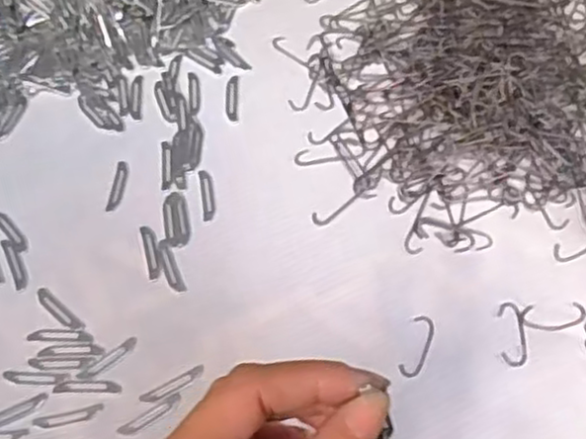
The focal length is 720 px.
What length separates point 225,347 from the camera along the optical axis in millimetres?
376

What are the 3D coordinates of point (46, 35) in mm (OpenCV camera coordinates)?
(-153, -115, 451)

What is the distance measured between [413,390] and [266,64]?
0.22 metres

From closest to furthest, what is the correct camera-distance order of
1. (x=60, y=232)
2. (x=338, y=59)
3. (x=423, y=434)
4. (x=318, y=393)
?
(x=318, y=393) < (x=423, y=434) < (x=60, y=232) < (x=338, y=59)

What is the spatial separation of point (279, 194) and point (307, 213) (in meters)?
0.02

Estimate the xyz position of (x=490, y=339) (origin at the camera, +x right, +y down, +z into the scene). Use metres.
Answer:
(0.102, 0.062, 0.374)

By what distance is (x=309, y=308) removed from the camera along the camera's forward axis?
0.38 metres

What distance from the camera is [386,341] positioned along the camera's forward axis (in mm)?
374

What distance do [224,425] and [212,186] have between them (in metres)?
0.23

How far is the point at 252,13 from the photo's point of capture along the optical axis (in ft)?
1.53

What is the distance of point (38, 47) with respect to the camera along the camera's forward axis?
0.45 metres

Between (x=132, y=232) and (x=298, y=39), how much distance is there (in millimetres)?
162

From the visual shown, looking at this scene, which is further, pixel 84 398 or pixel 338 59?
pixel 338 59

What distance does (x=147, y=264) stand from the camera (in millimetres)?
397

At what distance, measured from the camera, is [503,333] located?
37.6 centimetres

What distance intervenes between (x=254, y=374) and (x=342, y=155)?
0.23 m

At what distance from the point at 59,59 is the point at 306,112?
0.16 metres

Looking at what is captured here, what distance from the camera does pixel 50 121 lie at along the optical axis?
1.437 ft

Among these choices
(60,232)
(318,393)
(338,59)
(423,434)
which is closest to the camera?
(318,393)

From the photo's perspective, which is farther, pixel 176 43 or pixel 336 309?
pixel 176 43

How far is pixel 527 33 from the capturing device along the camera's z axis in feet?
1.46

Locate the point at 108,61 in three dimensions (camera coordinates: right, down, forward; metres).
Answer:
(-0.114, -0.098, 0.448)

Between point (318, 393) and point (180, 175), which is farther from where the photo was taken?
point (180, 175)
